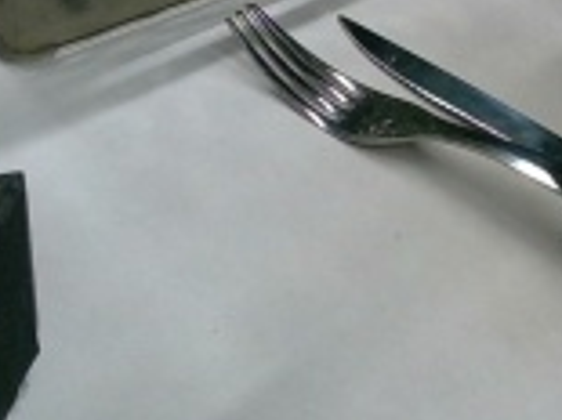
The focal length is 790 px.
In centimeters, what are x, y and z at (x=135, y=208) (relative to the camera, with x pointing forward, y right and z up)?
(18.5, -3.4, 0.1)

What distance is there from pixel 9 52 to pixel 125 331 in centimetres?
9.0

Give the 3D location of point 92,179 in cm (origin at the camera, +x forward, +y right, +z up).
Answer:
(18.8, -4.5, 0.8)

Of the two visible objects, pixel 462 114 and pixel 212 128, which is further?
pixel 462 114

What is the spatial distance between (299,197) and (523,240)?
59 millimetres

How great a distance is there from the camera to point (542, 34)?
274 millimetres

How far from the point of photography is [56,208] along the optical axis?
7.06 inches

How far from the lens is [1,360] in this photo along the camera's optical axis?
89 mm

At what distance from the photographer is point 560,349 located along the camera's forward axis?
184 mm

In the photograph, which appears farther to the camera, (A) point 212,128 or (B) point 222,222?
(A) point 212,128

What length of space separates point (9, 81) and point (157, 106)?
4.0 cm

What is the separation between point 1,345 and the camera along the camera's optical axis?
88mm

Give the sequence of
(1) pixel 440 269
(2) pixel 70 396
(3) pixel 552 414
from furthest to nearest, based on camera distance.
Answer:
(1) pixel 440 269 > (3) pixel 552 414 > (2) pixel 70 396

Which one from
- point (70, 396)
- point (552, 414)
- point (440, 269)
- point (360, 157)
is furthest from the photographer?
point (360, 157)

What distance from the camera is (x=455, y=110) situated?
230mm

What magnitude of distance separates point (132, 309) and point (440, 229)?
0.266ft

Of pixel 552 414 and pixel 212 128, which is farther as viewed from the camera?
pixel 212 128

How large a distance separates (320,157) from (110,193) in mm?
57

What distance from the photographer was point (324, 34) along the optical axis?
0.25 m

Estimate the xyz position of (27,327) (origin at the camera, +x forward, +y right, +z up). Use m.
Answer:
(0.097, -0.031, -0.015)

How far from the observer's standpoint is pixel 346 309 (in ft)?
0.59

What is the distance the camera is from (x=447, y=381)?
17.2 centimetres

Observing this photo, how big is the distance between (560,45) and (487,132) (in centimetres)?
7.6
